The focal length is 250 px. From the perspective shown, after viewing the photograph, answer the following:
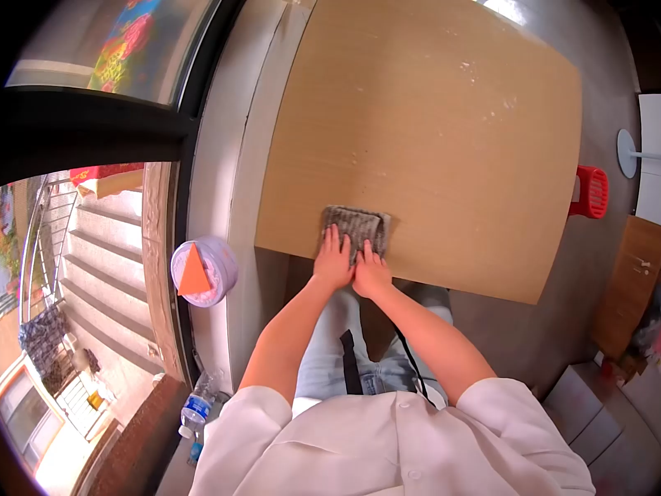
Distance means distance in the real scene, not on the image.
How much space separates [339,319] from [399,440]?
1.329 ft

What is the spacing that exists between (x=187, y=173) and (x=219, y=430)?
46.1cm

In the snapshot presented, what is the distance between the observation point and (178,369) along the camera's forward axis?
62.7 centimetres

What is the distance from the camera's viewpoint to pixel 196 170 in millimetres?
454

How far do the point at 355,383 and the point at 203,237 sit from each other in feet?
1.324

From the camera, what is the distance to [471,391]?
9.07 inches

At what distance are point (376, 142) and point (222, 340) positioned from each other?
602mm

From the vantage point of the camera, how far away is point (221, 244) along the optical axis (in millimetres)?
464

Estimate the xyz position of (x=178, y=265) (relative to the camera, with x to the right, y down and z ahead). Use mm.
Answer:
(-303, 32, 440)

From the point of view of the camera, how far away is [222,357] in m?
0.569

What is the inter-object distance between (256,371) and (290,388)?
5.0 centimetres

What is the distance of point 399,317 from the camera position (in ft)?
1.311

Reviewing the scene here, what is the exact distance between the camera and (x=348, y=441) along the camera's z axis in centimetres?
18.3

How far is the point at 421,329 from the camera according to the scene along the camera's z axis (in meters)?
0.353

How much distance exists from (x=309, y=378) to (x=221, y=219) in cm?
36.5

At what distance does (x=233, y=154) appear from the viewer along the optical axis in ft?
1.436

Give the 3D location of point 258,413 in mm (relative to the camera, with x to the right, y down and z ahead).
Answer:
(-75, 164, 207)

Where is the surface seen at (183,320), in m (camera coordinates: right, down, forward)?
(-0.363, 0.171, 0.529)
